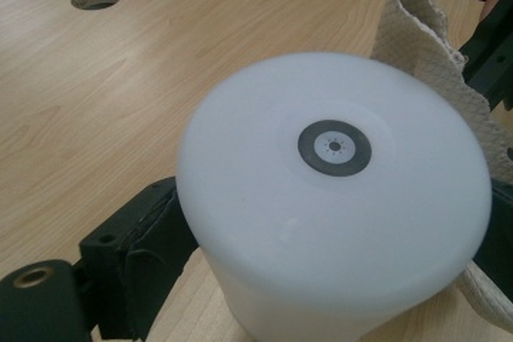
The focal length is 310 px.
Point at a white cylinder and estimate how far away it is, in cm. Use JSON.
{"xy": [332, 175], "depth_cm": 6.6}
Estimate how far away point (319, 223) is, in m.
0.061
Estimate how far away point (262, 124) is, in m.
0.074
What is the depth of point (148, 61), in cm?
28.0
